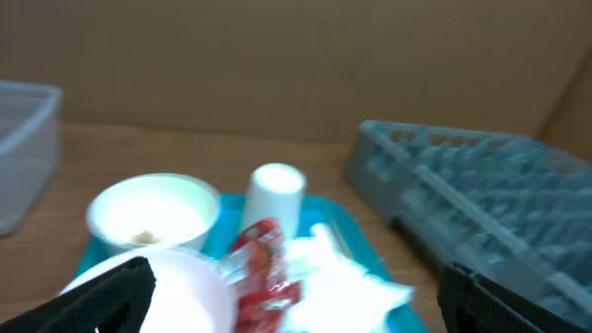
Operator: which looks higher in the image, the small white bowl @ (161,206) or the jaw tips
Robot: the small white bowl @ (161,206)
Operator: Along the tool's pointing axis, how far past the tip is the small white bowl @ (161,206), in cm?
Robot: 21
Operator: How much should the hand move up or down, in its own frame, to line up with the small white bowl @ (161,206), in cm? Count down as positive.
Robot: 12
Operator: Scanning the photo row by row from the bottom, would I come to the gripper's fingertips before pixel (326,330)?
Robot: no
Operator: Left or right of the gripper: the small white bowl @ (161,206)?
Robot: left
